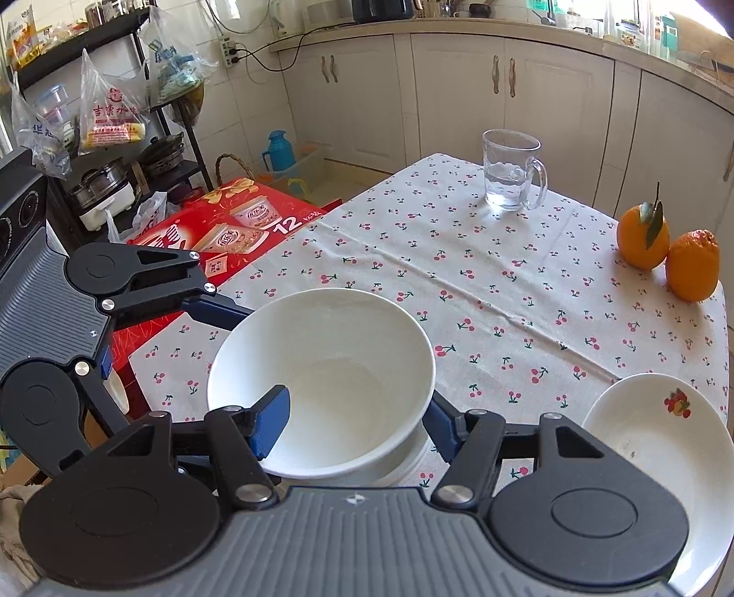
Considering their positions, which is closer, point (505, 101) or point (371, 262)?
point (371, 262)

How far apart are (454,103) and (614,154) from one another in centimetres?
60.0

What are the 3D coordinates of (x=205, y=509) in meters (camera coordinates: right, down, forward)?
(-0.025, 0.033, 0.047)

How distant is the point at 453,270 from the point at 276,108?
1.718 m

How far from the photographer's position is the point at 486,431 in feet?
0.283

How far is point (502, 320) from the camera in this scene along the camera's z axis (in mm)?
298

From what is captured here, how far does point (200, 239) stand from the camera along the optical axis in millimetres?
525

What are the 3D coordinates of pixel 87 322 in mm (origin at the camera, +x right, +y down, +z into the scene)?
(-127, 3, 125)

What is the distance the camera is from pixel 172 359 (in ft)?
1.035

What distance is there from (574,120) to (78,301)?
1.205 meters

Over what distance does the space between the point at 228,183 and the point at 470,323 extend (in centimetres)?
59.1

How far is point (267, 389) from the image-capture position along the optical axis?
6.83 inches

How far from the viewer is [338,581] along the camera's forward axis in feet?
0.114

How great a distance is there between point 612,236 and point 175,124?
1.659 metres

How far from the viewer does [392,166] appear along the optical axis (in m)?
1.475

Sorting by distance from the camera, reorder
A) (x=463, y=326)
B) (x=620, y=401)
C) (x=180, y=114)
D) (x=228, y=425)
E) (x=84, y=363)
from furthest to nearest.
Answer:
(x=180, y=114) → (x=463, y=326) → (x=620, y=401) → (x=84, y=363) → (x=228, y=425)

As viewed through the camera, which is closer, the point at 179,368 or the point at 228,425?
the point at 228,425

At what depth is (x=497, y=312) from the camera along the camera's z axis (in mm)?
304

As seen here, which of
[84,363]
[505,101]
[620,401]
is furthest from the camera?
[505,101]

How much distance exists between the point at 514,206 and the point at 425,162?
7.95 inches

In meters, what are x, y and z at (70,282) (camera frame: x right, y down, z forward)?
(-0.145, -0.017, 0.129)

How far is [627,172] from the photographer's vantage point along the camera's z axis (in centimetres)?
74.2

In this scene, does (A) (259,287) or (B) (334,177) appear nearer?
(A) (259,287)
